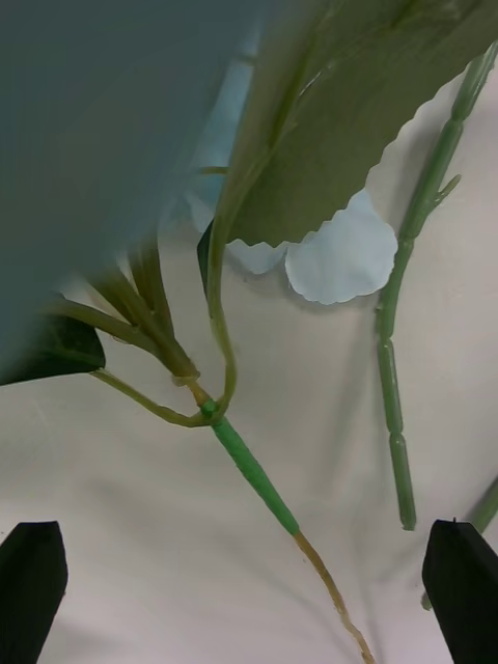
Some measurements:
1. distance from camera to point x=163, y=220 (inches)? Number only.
5
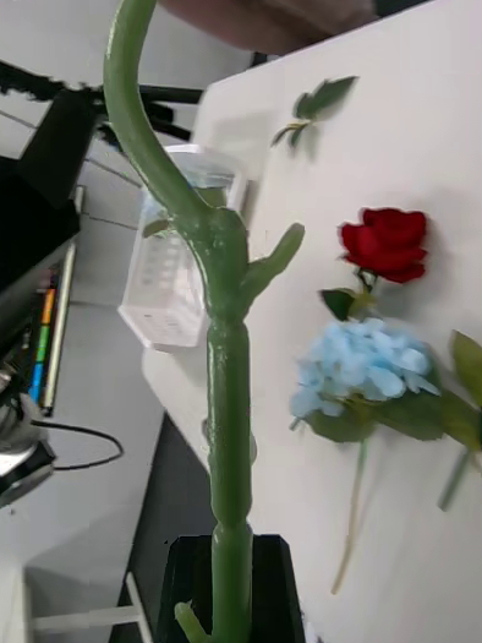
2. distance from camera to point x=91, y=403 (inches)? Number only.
107
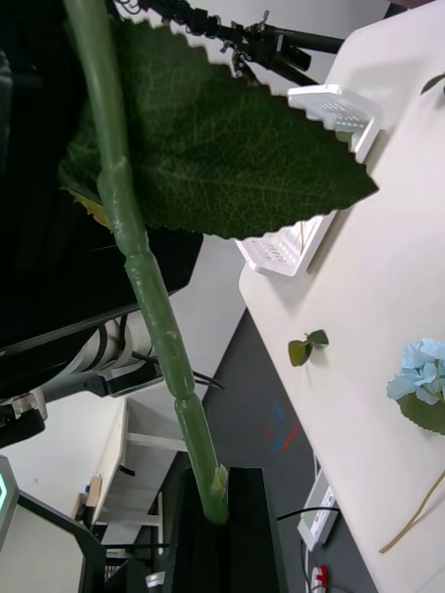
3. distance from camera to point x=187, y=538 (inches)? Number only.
3
